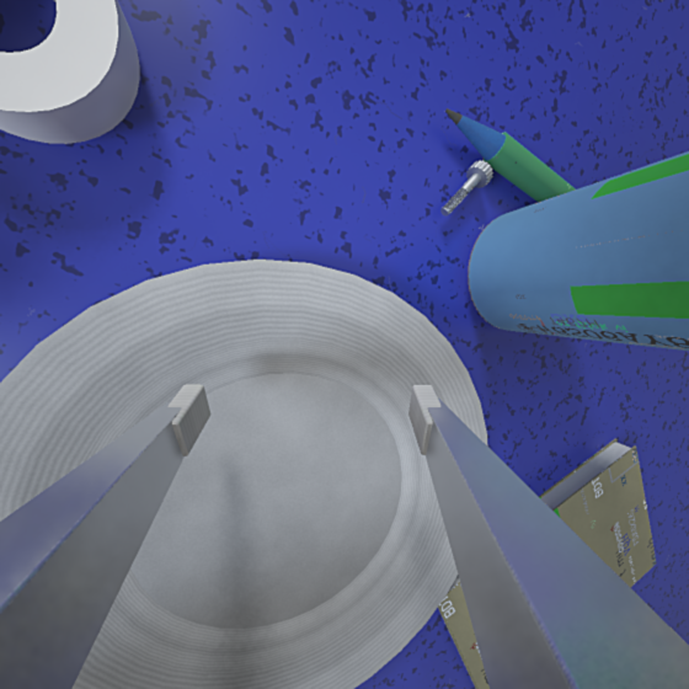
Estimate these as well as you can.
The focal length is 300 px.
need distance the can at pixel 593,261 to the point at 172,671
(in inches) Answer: 9.6 inches.
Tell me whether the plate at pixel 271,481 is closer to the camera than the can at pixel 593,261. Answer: No.
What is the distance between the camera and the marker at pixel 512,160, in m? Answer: 0.149 meters.
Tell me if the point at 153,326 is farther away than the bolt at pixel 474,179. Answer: No.
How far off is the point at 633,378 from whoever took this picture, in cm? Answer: 22.1 centimeters.
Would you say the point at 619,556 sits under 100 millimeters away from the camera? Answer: No.
